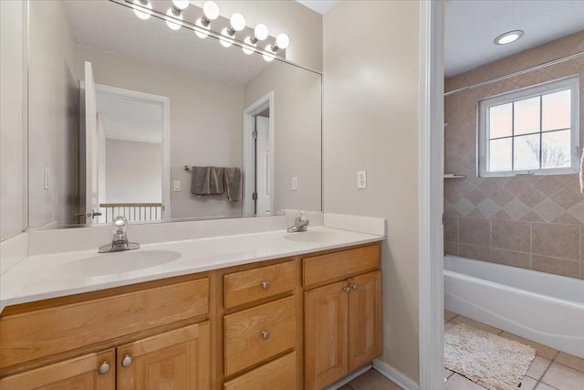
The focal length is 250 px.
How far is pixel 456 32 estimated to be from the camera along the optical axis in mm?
2133

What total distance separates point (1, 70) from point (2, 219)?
1.51 ft

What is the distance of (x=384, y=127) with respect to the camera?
1484 mm

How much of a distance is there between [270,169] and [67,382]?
1362mm

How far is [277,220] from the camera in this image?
1.75 metres

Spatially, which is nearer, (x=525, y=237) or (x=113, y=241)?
(x=113, y=241)

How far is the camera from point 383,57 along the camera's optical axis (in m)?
1.49

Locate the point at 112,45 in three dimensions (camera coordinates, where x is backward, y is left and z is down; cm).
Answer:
(-125, 88, -73)

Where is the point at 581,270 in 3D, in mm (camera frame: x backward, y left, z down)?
(-2074, -2359, 617)

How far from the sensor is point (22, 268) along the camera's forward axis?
869 mm

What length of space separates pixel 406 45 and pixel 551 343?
84.0 inches

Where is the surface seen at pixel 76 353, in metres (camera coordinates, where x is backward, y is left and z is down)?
(-0.71, 0.60, 0.44)

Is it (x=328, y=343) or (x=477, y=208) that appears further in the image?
(x=477, y=208)

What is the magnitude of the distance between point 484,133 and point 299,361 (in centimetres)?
290

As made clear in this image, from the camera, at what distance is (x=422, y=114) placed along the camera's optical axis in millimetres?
1299

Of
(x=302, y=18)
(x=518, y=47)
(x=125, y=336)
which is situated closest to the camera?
(x=125, y=336)

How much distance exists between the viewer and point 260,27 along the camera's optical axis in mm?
1622

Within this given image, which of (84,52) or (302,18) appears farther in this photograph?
(302,18)

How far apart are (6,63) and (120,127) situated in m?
0.46

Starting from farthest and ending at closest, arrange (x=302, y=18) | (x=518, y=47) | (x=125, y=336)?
(x=518, y=47) > (x=302, y=18) > (x=125, y=336)

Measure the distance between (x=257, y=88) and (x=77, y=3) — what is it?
0.94m

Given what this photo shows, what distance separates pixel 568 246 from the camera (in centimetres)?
214

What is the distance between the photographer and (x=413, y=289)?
1.36 meters
